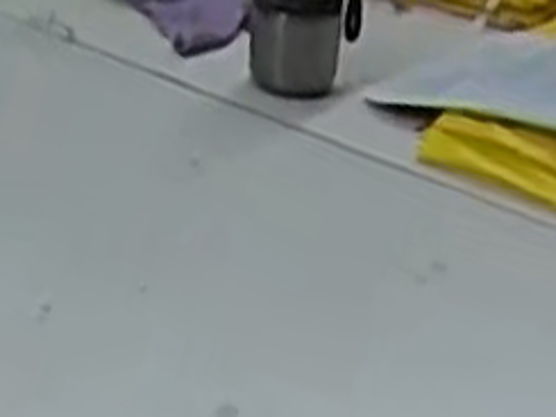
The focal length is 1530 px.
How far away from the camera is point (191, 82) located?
1354mm

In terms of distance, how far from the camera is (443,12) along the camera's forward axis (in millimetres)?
1545

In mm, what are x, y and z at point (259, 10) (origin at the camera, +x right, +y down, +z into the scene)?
(-15, -167, 1296)

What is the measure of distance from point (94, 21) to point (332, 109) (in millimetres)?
314

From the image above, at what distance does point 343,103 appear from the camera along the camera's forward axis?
4.271ft

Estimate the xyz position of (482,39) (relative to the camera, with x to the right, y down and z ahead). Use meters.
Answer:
(0.198, -0.163, 1.483)

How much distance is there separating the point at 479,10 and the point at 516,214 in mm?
437

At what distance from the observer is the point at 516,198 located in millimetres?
1160

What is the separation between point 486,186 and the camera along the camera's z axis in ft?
3.86

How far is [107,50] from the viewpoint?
1410mm

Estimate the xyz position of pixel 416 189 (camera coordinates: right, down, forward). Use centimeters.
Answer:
(10.6, -1.5, 116.6)

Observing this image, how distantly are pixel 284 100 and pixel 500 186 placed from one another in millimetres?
229

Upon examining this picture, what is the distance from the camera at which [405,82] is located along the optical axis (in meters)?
1.42

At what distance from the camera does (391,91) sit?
140.0 cm
